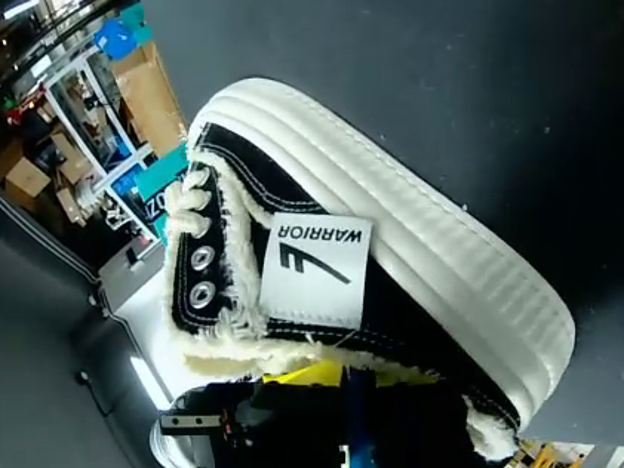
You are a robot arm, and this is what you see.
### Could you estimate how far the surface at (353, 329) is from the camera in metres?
About 0.093 meters.

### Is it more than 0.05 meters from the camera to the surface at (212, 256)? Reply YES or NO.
YES.

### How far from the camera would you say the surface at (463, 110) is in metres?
About 0.072 meters.

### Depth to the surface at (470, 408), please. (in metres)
About 0.077 meters.

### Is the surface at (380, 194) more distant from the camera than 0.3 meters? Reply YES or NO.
NO.

